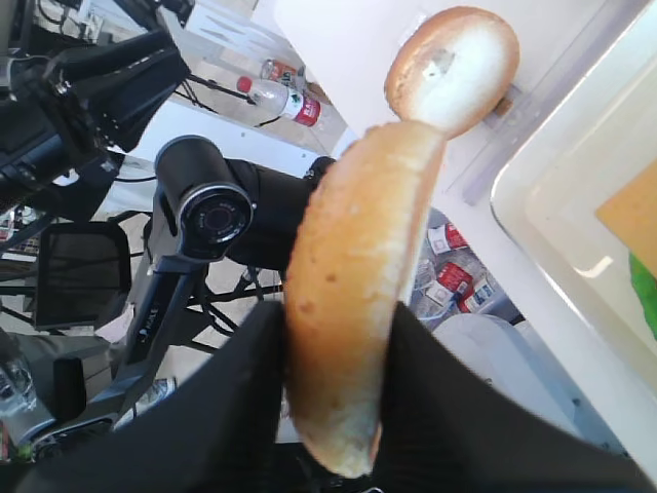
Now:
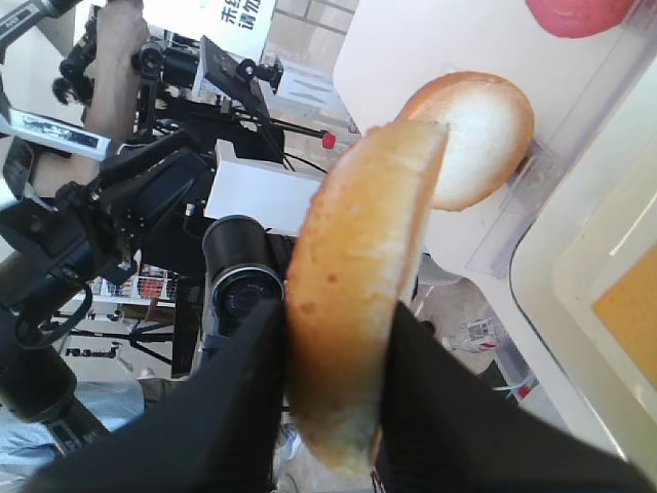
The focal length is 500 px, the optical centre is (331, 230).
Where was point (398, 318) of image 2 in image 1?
on the gripper
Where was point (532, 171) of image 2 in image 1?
[509, 111]
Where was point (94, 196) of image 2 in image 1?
[61, 89]
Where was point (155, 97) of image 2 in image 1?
[32, 12]
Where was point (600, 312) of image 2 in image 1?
[602, 218]
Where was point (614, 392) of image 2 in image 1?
[583, 292]
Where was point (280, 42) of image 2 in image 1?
out of view
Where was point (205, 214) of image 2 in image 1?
hidden
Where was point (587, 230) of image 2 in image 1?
[561, 161]
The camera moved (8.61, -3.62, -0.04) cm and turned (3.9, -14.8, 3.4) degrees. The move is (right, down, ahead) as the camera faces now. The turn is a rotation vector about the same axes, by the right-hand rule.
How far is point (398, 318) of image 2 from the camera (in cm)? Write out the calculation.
In image 1: it moves with the camera, so can't triangulate
Depth ≈ 10.5 cm
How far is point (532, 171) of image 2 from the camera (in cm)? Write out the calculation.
In image 1: (509, 111)
Lens distortion: small
Corrected for the turn = (509, 111) rotated by (-3.9, 14.8, -3.4) degrees = (661, 117)
Shift in x = 661 - 532 = 129 px
Pixels from centre = 661 - 331 = 330 px
Depth = (focal length * move right - pixels from centre * move ahead) / shift = (500 * 8.61 - 330 * (-0.04)) / 129 = (4305 - (-13.2)) / 129 = 4318.2 / 129 = 33.5 cm
